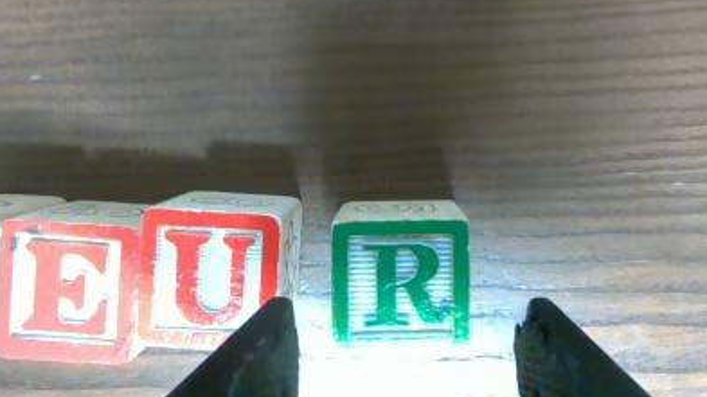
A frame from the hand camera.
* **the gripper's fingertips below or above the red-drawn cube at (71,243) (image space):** below
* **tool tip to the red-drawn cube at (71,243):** 7.5 cm
